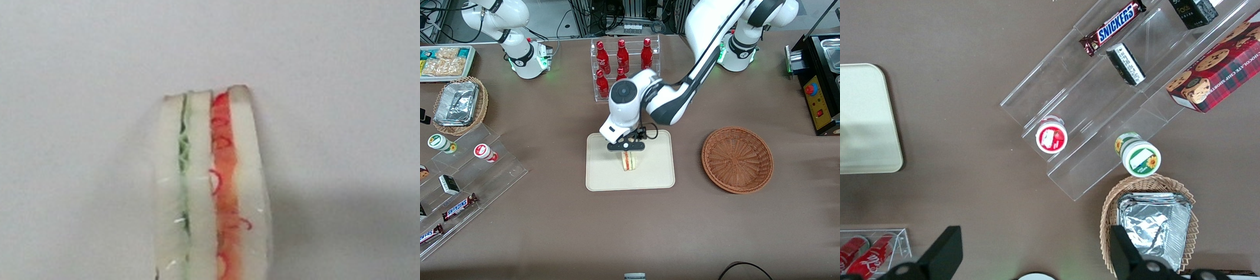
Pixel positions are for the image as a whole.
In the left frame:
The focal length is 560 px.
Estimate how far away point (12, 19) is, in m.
0.290
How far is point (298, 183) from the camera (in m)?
0.308
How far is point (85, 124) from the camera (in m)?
0.300
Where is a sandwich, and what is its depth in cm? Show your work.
Location: (206, 237)
Edges: (156, 236), (271, 236)
Size in pixels = 271 - 156 = 115 px
True size ≈ 5.1 cm
Depth = focal length · true size / size in pixels = 560 · 5.1 / 115 = 24.8 cm
